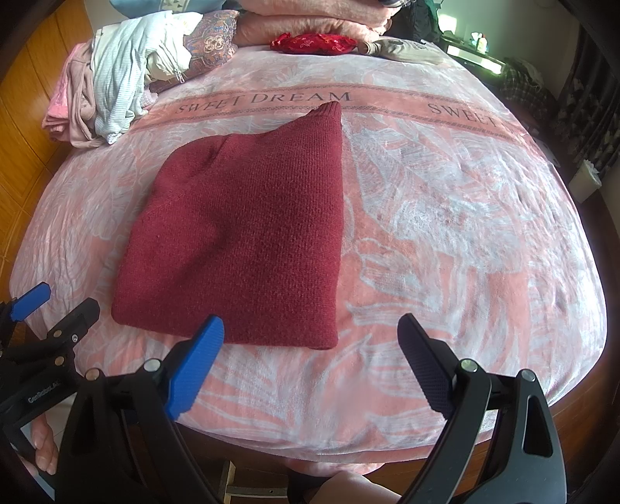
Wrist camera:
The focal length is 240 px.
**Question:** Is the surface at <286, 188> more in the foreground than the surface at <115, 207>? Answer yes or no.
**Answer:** Yes.

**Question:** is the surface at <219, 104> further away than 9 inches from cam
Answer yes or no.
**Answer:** Yes.

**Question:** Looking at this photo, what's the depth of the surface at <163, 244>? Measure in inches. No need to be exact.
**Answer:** 8 inches.

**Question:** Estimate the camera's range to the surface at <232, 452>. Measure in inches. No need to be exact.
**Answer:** 8 inches.

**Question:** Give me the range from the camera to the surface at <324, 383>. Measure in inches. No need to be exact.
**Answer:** 8 inches.

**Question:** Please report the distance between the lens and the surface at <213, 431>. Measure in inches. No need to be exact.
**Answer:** 7 inches.

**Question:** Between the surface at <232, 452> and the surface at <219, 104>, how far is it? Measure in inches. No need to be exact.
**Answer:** 25 inches.

